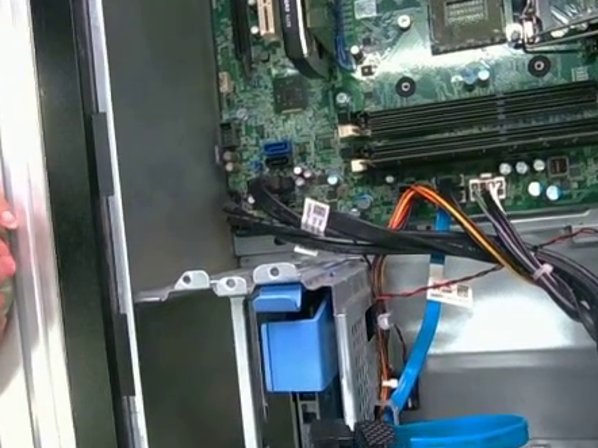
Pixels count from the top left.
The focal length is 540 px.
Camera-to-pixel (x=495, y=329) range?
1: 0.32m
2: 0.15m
1
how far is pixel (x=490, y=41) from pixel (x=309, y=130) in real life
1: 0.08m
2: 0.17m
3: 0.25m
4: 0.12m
4
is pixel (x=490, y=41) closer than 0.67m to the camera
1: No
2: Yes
2
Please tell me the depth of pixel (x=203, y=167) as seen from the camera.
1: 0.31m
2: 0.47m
1
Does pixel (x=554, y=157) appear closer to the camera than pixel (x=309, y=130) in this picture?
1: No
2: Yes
2
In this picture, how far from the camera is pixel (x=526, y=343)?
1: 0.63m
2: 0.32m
2
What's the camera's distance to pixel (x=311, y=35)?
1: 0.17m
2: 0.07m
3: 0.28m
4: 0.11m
3
